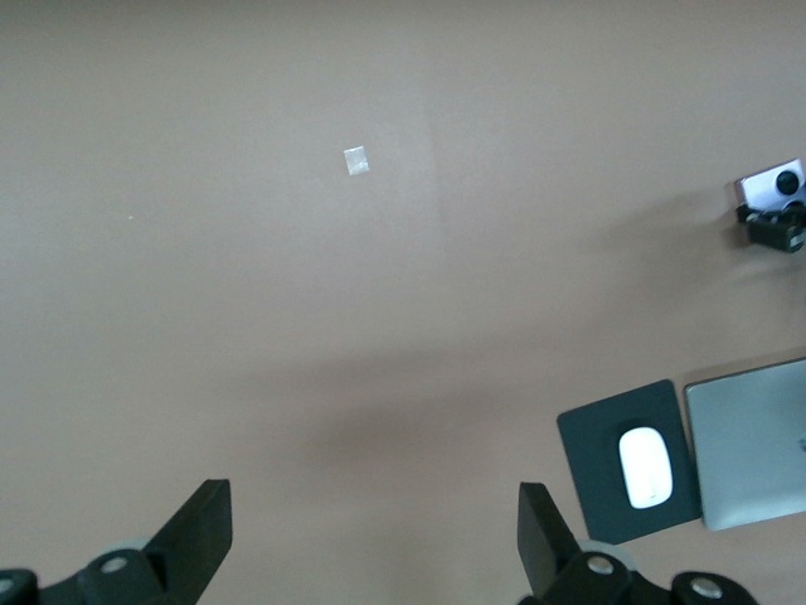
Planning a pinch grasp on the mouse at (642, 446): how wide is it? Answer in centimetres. 6 cm.
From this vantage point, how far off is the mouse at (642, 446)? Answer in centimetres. 63 cm.
